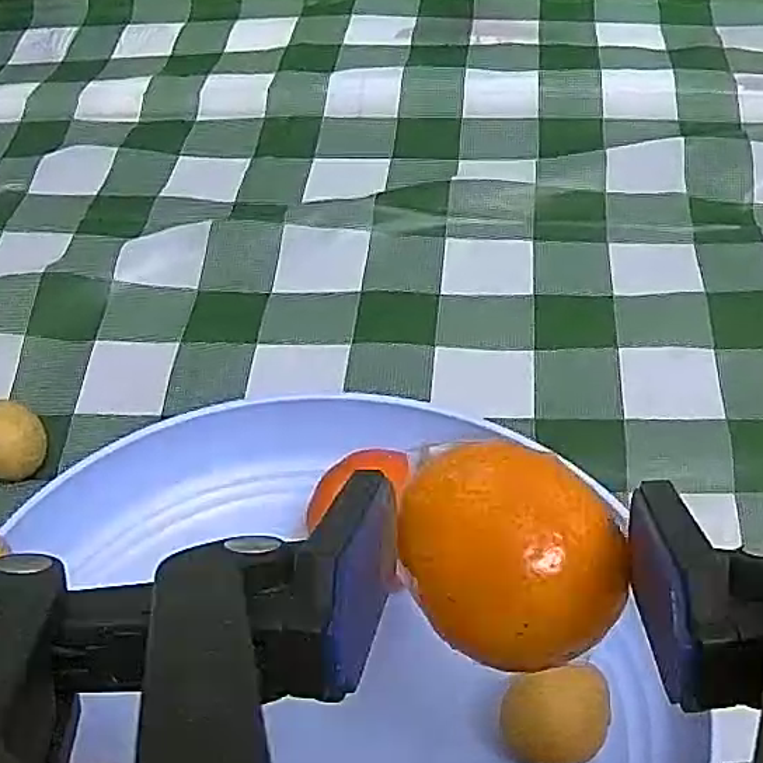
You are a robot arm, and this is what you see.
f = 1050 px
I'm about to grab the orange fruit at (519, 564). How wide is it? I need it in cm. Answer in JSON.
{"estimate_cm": 2.8}
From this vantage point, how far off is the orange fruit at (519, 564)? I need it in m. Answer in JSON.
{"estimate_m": 0.130}
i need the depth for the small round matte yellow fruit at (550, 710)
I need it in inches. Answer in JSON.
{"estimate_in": 9.1}
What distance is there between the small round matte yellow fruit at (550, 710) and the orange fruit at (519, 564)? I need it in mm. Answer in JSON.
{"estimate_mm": 121}
